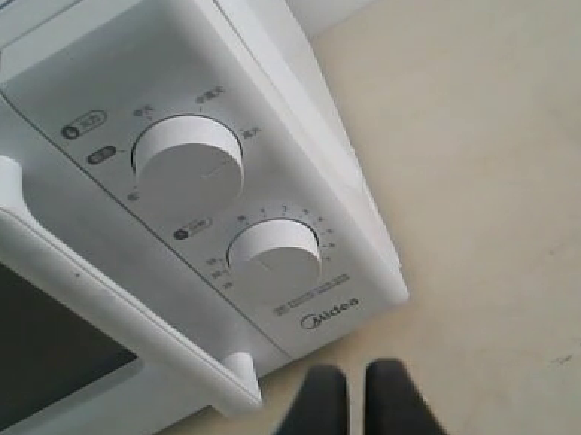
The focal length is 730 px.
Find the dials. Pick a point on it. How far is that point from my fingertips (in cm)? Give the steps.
Where the fingertips would meet: at (361, 426), depth ≈ 12.0 cm
Dials: at (189, 158), depth ≈ 29.6 cm
Forward = object depth - fingertip depth = 29.6 - 12.0 = 17.6 cm
Right of the fingertips ≈ -6.7 cm
Down from the fingertips ≈ -5.9 cm
Total distance = sqrt(forward^2 + right^2 + down^2) = sqrt(17.6^2 + (-6.7)^2 + (-5.9)^2) = 19.7 cm
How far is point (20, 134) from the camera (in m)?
0.286
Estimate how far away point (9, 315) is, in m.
0.361
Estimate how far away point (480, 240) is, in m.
0.463
